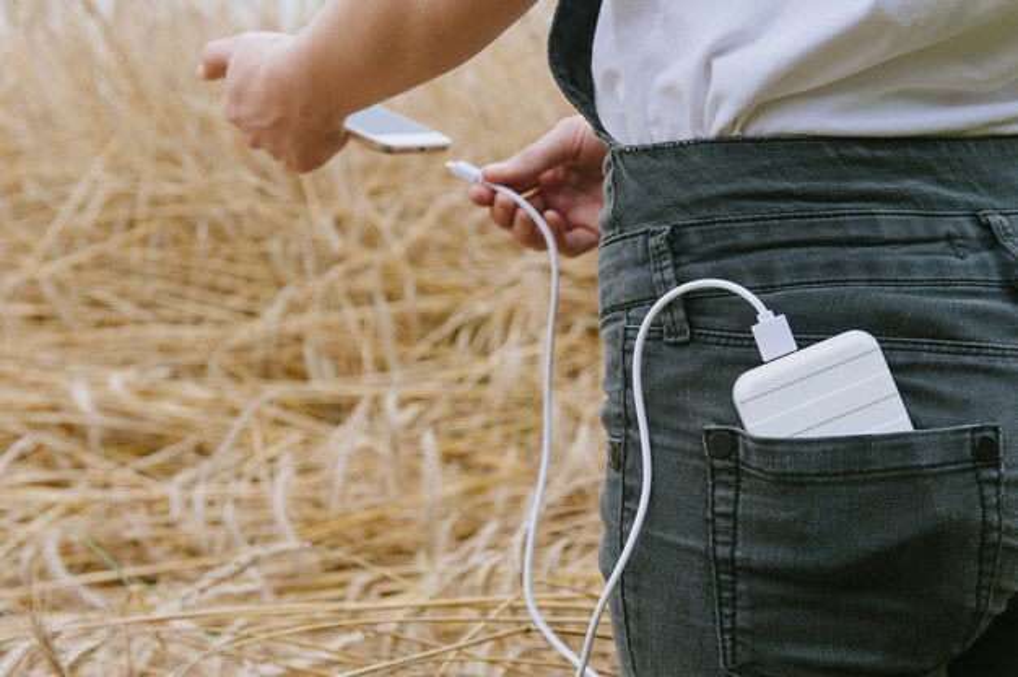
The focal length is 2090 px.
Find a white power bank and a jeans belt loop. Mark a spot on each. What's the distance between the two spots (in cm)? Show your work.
White power bank: at (823, 393), depth ≈ 100.0 cm
Jeans belt loop: at (665, 285), depth ≈ 103.7 cm
Offset across the image ≈ 8.9 cm
Depth offset = 103.7 − 100.0 = 3.7 cm
Straight-line distance = √(offset across the image² + depth offset²) = √(8.9² + 3.7²) = 9.6 cm
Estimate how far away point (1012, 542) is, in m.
1.006
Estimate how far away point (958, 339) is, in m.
1.006
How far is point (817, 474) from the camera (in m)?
0.990
